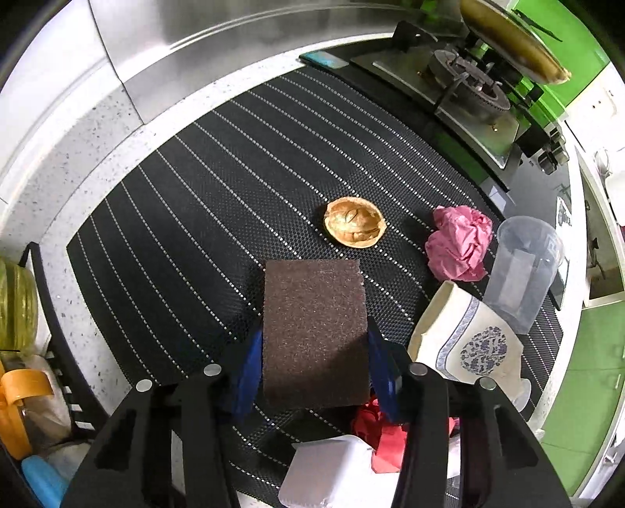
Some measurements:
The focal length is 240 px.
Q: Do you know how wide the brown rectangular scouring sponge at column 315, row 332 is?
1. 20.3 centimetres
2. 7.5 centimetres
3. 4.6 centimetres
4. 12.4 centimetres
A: 3. 4.6 centimetres
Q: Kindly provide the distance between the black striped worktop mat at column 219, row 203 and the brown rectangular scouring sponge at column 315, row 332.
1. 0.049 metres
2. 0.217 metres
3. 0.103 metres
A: 3. 0.103 metres
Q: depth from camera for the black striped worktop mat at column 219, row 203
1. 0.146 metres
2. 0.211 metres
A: 1. 0.146 metres
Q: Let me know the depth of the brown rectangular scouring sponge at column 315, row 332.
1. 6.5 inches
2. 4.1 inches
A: 2. 4.1 inches
